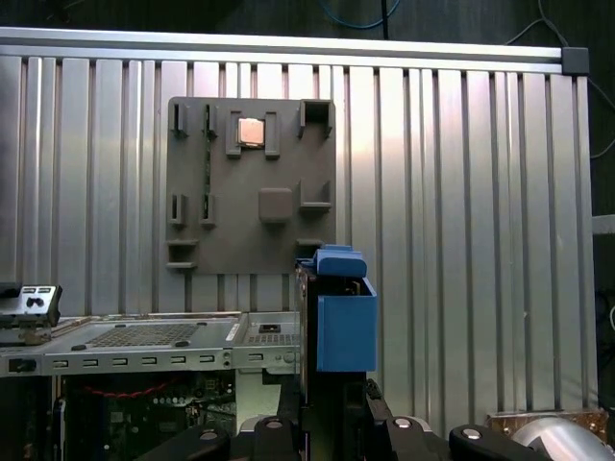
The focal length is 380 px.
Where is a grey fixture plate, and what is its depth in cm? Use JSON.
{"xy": [251, 208], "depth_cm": 46.4}
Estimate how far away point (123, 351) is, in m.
0.292
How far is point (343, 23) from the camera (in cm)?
131.7
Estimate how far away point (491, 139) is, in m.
0.502
